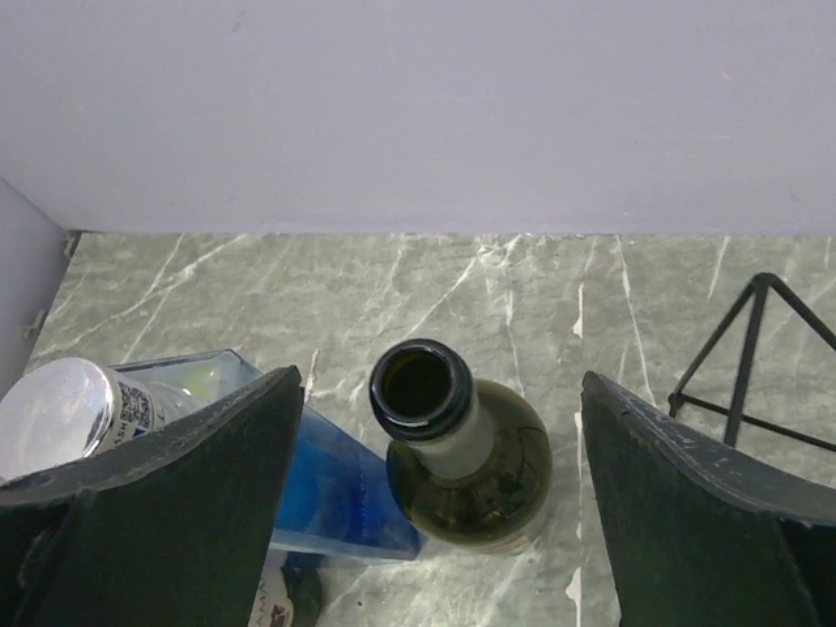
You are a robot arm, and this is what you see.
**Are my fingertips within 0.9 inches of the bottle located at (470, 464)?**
Nope.

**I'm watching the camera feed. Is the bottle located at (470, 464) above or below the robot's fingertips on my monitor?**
Below.

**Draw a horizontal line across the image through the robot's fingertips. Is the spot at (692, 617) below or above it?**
Below.

